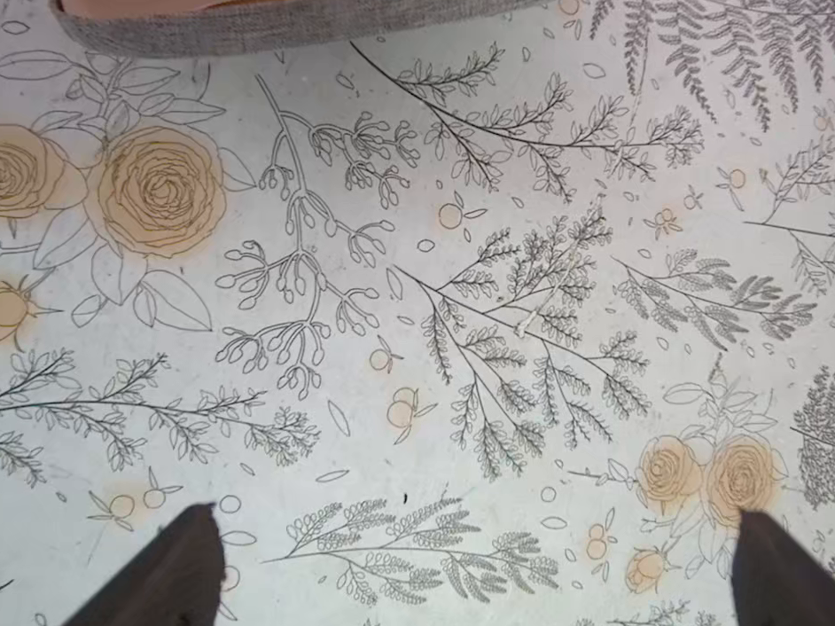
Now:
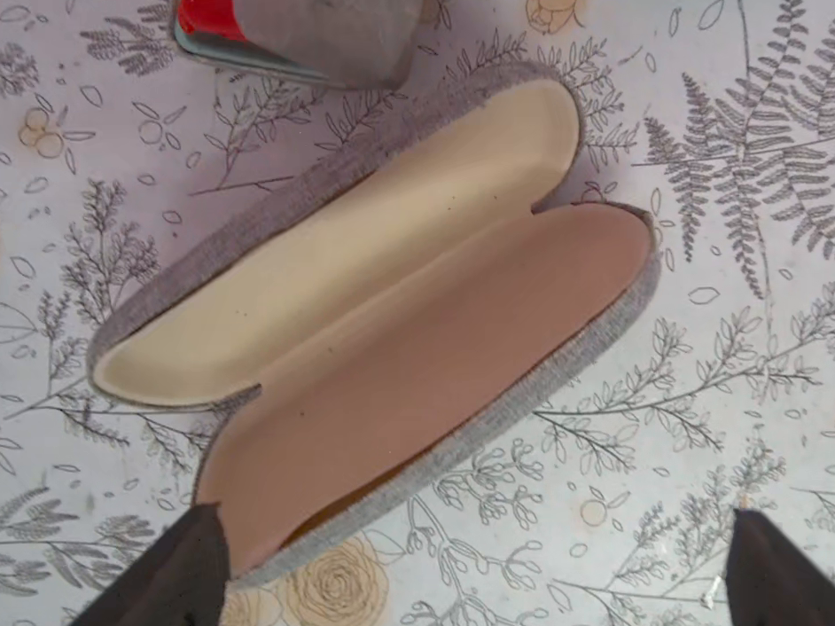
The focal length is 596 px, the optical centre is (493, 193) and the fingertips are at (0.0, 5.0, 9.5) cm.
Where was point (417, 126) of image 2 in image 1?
out of view
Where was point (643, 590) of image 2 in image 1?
[470, 301]
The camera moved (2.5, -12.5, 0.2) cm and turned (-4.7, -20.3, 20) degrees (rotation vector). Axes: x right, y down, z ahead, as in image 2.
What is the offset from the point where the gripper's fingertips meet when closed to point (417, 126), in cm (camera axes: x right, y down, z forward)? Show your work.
Same point in image 1: out of view, so can't triangulate
Depth: about 15.8 cm
Right of the camera = (x - centre x) * depth / focal length = (417 - 493) * 15.8 / 596 = -2.0 cm
Down from the camera = (y - centre y) * depth / focal length = (126 - 193) * 15.8 / 596 = -1.8 cm
From the fingertips = (right, down, depth) - fingertips = (-2.0, -1.8, 15.8) - (0.0, 5.0, 9.5) = (-2.0, -6.8, 6.3) cm
Between the fingers? no
